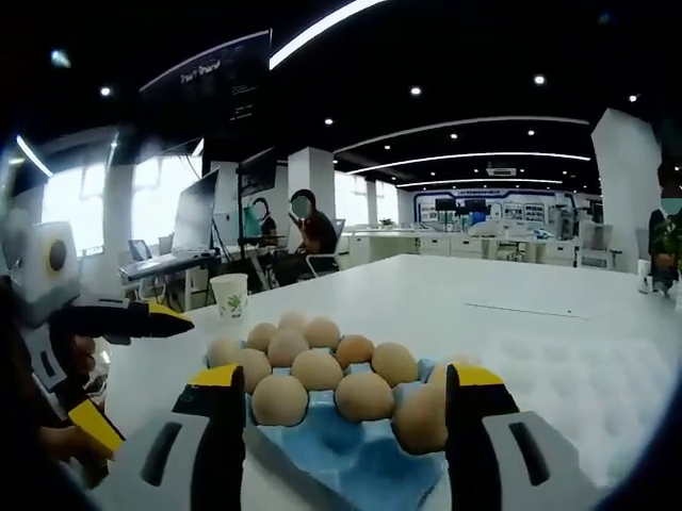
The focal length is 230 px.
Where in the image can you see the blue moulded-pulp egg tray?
(320, 464)

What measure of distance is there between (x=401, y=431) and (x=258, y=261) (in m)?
2.156

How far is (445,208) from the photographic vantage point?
517.7 cm

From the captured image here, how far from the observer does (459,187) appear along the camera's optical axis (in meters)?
5.637

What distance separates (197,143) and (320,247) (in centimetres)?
322.0

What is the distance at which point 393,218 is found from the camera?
584.7 cm

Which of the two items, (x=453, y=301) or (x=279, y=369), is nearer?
(x=279, y=369)

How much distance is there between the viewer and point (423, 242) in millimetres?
2670

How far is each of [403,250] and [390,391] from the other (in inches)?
146.68

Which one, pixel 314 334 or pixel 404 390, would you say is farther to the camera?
pixel 314 334

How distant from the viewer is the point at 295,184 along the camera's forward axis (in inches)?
172.47

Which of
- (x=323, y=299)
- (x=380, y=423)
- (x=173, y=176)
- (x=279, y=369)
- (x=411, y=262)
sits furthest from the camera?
(x=173, y=176)

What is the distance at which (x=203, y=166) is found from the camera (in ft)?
1.947

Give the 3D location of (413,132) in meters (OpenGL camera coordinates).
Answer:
(1.374, 2.613, -3.766)

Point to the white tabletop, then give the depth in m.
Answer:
[512,319], 0.292 m

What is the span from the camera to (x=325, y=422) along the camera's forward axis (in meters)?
0.123

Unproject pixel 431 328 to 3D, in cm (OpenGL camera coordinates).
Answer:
(13.1, -9.8, -31.4)

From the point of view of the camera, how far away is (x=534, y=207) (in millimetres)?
4359

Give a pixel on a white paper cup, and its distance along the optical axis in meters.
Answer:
(229, 295), 0.336 meters

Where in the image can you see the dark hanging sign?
(213, 75)

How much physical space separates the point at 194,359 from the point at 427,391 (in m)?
0.282
